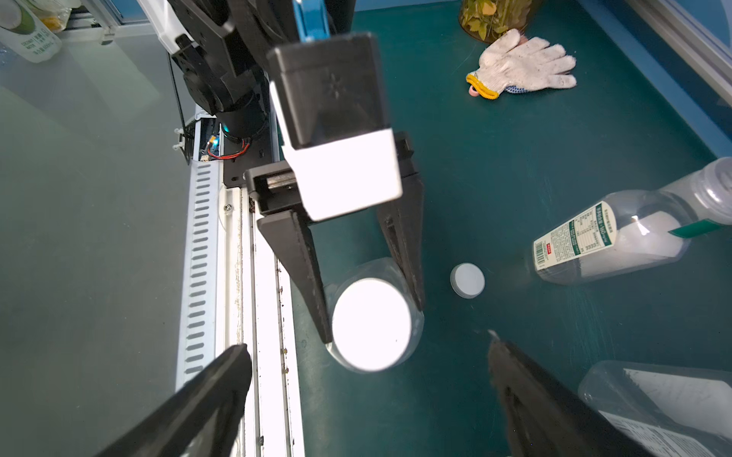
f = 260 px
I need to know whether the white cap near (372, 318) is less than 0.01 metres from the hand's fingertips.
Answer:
No.
